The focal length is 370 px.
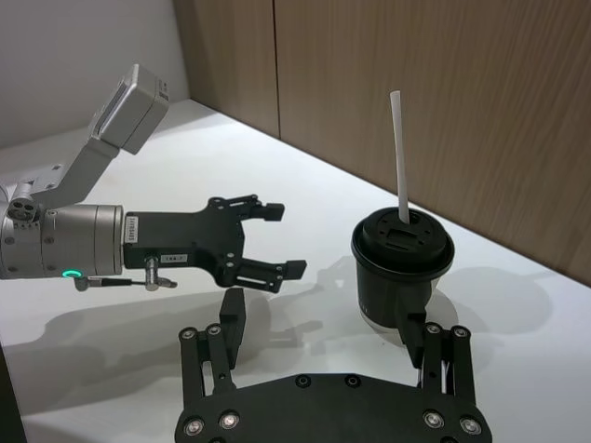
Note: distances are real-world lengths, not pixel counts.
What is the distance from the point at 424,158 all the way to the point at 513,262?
6.80 inches

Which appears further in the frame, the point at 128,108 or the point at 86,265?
the point at 86,265

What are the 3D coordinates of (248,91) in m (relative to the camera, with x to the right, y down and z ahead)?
(-0.098, -0.268, 0.754)

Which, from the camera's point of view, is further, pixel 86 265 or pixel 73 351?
pixel 73 351

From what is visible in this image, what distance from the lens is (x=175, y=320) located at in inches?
15.25

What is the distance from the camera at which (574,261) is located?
40.7 centimetres

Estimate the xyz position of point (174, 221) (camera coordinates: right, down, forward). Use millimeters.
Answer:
(-105, 0, 317)

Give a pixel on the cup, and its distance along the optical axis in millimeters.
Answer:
(400, 279), 312 millimeters

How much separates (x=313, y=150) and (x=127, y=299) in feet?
1.329

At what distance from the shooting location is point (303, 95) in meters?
0.630

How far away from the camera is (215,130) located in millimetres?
786

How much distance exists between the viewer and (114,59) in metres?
0.818

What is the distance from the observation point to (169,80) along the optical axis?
0.916 m

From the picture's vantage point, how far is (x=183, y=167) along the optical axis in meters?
0.658

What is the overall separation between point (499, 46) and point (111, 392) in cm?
50.7

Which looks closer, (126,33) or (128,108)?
(128,108)

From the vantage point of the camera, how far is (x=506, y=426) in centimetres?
29.3

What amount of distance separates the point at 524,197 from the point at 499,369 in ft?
0.664
